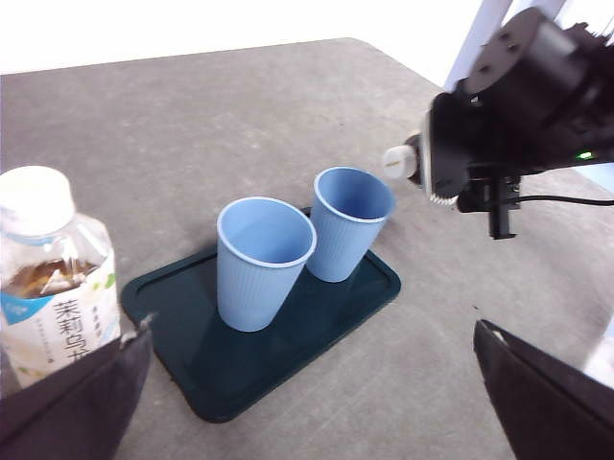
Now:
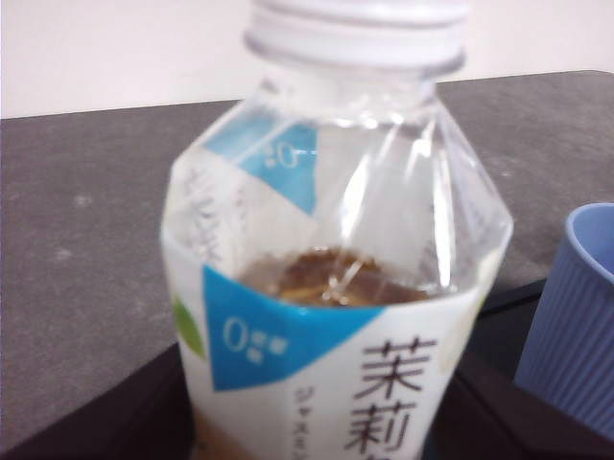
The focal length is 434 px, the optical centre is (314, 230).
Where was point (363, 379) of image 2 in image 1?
[57, 313]
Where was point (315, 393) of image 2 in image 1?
[41, 320]
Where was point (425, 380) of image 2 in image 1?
[79, 309]
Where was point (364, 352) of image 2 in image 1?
[53, 306]
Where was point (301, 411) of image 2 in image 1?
[38, 325]
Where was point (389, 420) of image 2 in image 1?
[73, 322]
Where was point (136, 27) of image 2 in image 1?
out of view
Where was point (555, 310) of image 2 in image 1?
[218, 259]
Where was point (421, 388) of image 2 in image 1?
[79, 312]
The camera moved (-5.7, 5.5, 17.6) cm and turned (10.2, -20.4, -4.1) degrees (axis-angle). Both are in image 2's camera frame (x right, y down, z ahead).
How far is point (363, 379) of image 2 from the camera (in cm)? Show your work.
In image 1: (57, 313)
Lens distortion: small
Without the rotation = (57, 313) rotated by (-10.2, 20.4, 4.1) degrees = (222, 368)
Parallax in x = 222 - 363 = -141 px
Pixels from centre = 222 - 314 = -92 px
Depth = (focal length * move right - pixels from centre * move ahead) / parallax = (434 * (-5.7) - (-92) * 17.6) / (-141) = (-2473.8 - (-1619.2)) / (-141) = -854.6 / (-141) = 6.1 cm
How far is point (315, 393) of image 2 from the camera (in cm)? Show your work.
In image 1: (41, 320)
Lens distortion: small
Without the rotation = (41, 320) rotated by (-10.2, 20.4, 4.1) degrees = (209, 373)
Parallax in x = 209 - 315 = -106 px
Pixels from centre = 209 - 314 = -105 px
Depth = (focal length * move right - pixels from centre * move ahead) / parallax = (434 * (-5.7) - (-105) * 17.6) / (-106) = (-2473.8 - (-1848)) / (-106) = -625.8 / (-106) = 5.9 cm
